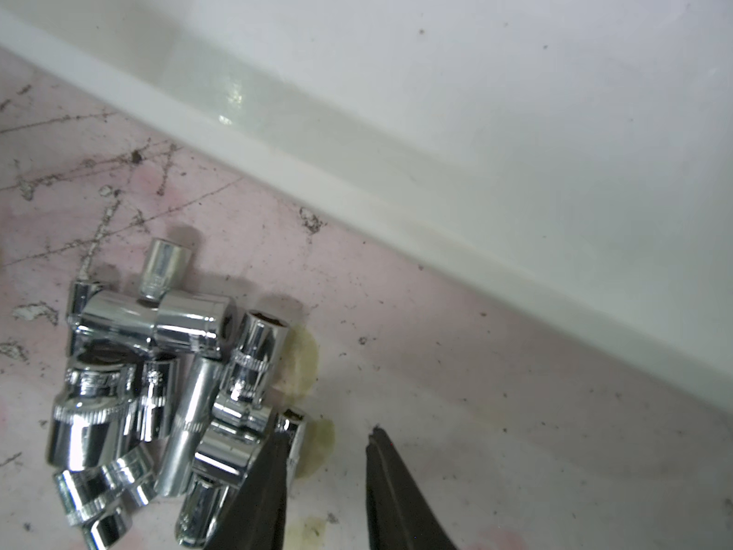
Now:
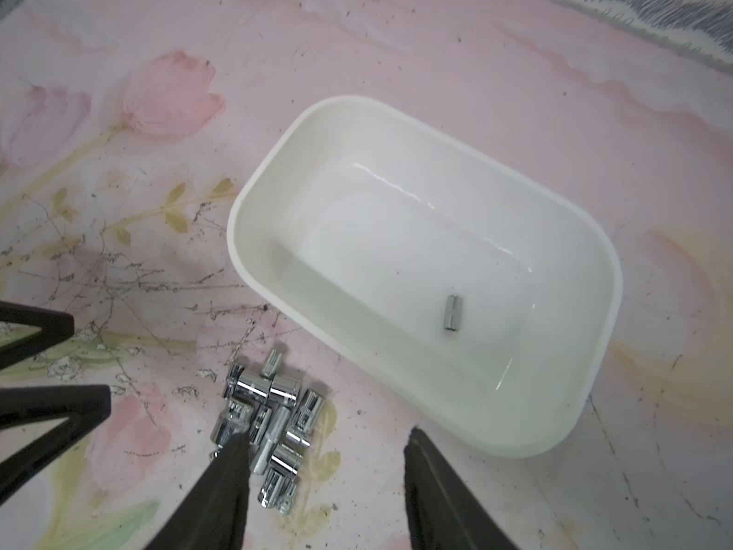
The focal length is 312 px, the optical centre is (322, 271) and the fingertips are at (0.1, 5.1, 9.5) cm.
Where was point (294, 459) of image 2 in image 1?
[241, 451]
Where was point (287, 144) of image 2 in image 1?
out of view
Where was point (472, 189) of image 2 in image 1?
out of view
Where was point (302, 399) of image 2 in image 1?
[235, 337]
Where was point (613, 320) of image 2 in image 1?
out of view
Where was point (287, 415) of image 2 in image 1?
[214, 372]
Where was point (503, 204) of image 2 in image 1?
out of view
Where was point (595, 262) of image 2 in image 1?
out of view
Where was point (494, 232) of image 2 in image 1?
out of view
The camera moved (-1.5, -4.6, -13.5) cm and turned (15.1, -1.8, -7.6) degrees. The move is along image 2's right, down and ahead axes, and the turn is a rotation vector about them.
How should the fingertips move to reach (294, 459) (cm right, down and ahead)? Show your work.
In image 1: (241, 451)
Lens distortion: small
With the camera's turn undone = (241, 451) rotated by (-15.1, 1.8, 7.6) degrees = (201, 565)
Disparity in y = 565 - 459 = 106 px
Pixels from centre = 565 - 271 = 294 px
Depth = (focal length × move down - pixels from centre × move ahead) / disparity = (312 × (-4.6) - 294 × (-13.5)) / 106 = (-1435.2 - (-3969)) / 106 = 2533.8 / 106 = 23.9 cm
Right of the camera ≈ -2.1 cm
Down from the camera ≈ 13.5 cm
From the fingertips = (right, down, depth) - fingertips = (-2.1, 13.5, 23.9) - (0.1, 5.1, 9.5) = (-2.2, 8.4, 14.4) cm
If I closed now, would that point be between the fingertips? no
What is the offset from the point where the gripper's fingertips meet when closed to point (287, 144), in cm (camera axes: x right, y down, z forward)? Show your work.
In image 1: out of view, so can't triangulate
Depth ≈ 23.4 cm
Right of the camera ≈ -2.6 cm
Down from the camera ≈ -8.9 cm
From the fingertips = (right, down, depth) - fingertips = (-2.6, -8.9, 23.4) - (0.1, 5.1, 9.5) = (-2.7, -14.0, 13.9) cm
If I closed now, would that point be between the fingertips? no
